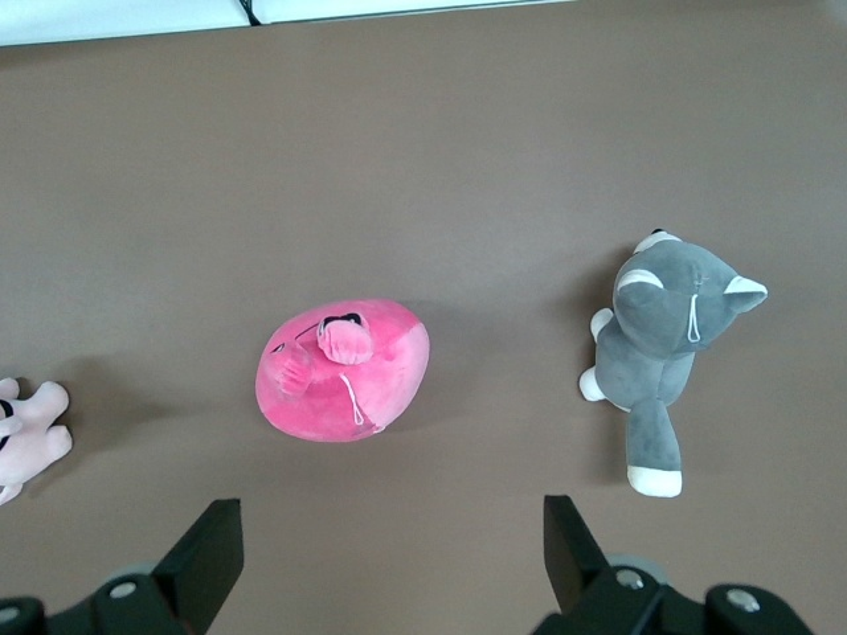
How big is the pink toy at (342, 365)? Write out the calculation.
True size ≈ 14.4 cm
Edge pixels: (342, 302), (342, 441)
Size in the image = 441 − 302 = 139 px
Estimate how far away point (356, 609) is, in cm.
63.5
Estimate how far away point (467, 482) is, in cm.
63.1
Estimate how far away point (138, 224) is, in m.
0.623
